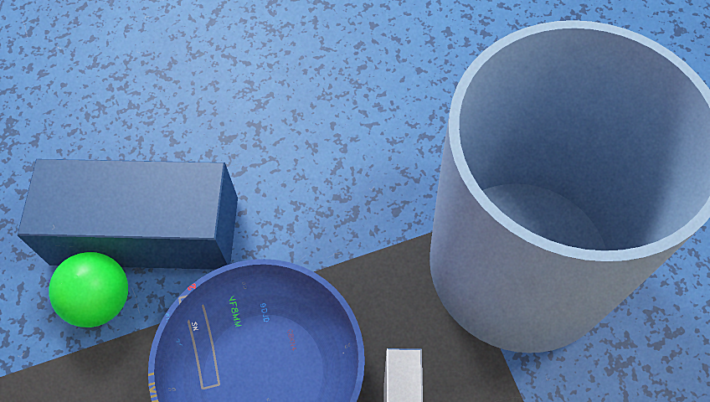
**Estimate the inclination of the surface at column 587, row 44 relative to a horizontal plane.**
90 degrees.

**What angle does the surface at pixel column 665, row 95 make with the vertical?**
0 degrees.

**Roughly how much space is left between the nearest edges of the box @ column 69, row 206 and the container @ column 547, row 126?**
12.0 cm.

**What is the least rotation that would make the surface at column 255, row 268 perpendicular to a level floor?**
7 degrees.

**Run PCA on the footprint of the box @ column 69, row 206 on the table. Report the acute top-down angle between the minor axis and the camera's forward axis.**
2 degrees.

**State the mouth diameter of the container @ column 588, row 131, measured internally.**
10.8 cm.

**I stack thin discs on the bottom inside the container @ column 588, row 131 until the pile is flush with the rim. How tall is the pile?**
14.9 cm.

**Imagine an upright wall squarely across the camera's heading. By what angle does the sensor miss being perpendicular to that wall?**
26 degrees.

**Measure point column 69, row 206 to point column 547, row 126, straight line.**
27.1 cm.

